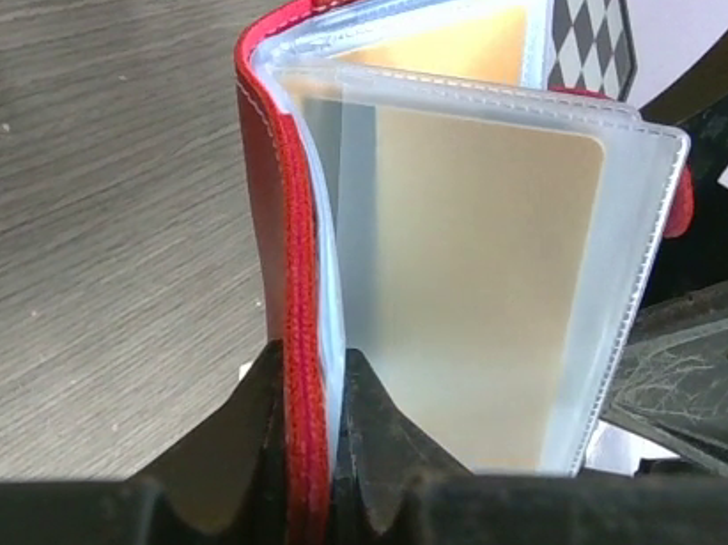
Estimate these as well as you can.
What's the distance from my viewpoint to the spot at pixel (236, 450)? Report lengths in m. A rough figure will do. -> 0.09 m.
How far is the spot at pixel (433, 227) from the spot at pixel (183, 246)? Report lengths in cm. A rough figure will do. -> Around 15 cm.
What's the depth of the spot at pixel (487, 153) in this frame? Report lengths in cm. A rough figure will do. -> It's 12 cm away.
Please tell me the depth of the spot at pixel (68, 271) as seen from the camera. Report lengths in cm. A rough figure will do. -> Depth: 22 cm.
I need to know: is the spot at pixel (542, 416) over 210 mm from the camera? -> Nope
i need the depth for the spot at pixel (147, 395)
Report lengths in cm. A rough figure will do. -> I'd say 25 cm.
